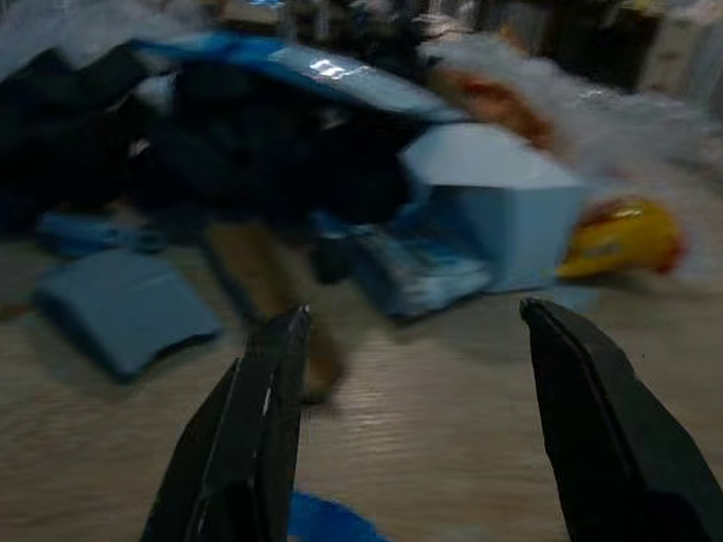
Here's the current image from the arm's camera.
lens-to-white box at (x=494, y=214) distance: 29.2 centimetres
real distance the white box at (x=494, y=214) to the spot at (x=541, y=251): 3.1 centimetres
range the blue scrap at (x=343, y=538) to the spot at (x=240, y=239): 17.3 centimetres
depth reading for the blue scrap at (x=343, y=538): 18.3 centimetres
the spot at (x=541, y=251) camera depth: 29.3 centimetres
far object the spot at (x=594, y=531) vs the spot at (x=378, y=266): The spot at (x=378, y=266)
